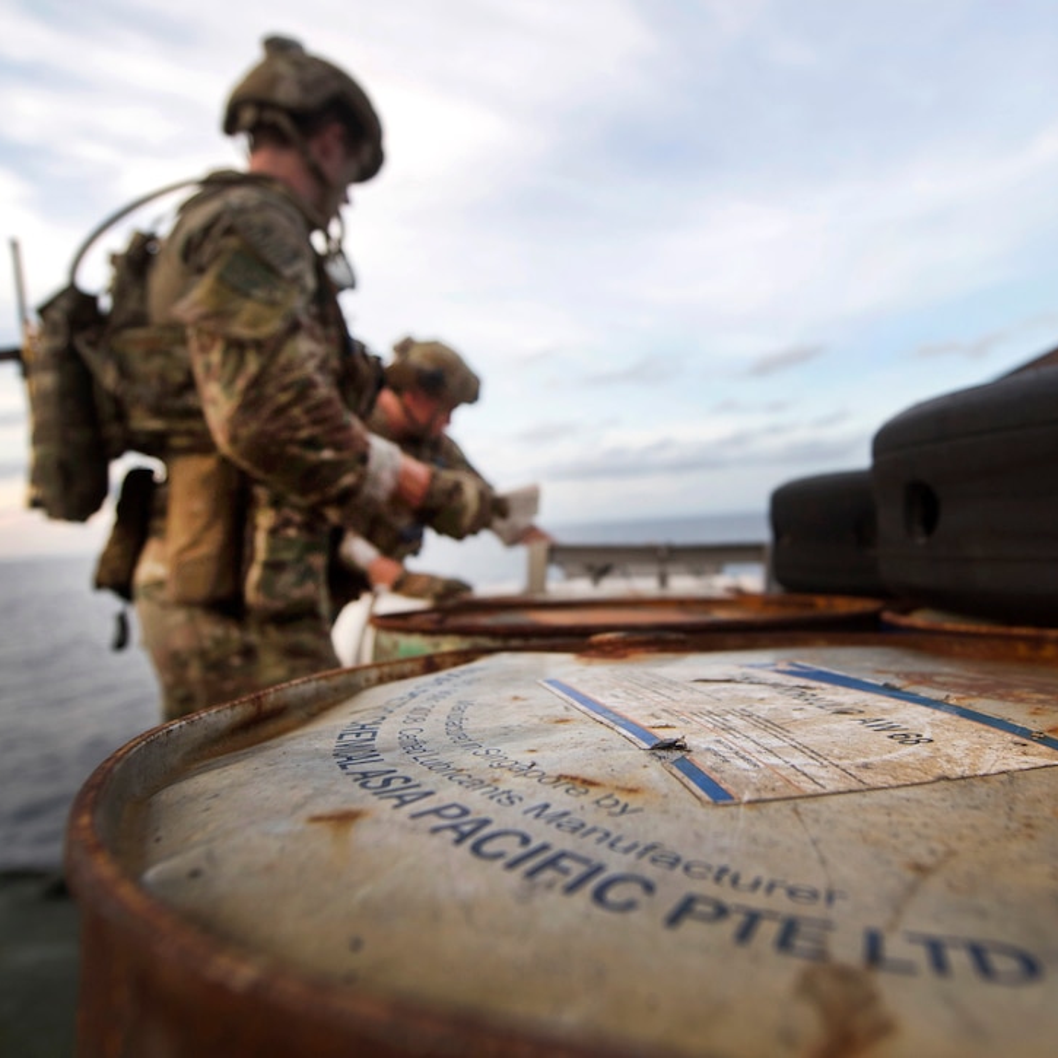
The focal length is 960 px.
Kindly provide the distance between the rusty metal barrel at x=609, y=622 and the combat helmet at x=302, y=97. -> 2.8 feet.
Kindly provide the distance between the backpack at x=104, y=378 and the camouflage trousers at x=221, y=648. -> 1.3 feet.
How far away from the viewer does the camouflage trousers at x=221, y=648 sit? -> 4.3 feet.
